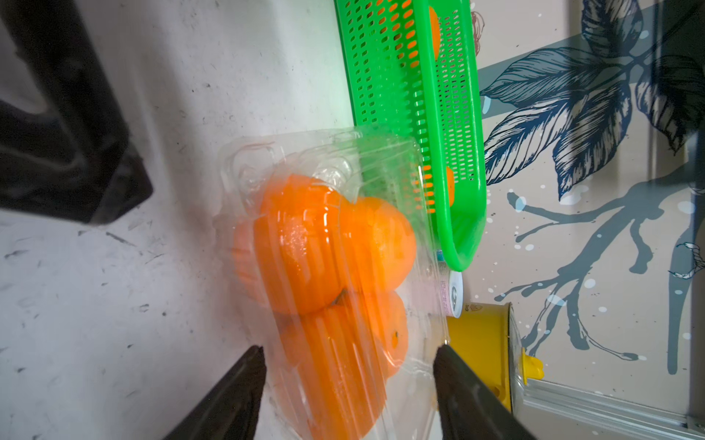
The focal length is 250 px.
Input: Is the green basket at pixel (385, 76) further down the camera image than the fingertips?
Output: No.
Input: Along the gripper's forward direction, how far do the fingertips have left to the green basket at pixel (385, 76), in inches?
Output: 8.5in.
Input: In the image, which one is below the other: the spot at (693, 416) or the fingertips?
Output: The spot at (693, 416).
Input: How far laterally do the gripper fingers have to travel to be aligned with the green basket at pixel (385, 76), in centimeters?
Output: Right 3.2cm.
